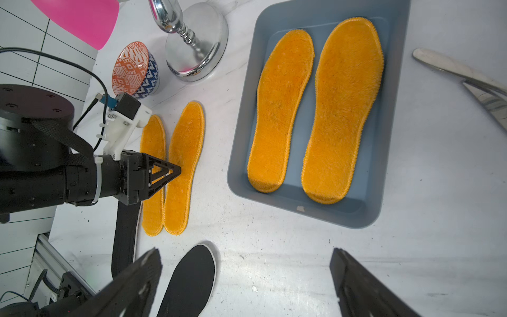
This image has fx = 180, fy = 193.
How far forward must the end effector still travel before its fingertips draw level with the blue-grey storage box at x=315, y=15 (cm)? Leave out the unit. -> 26
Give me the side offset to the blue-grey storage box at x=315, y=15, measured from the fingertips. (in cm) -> right: 10
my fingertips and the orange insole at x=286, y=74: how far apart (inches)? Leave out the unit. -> 10
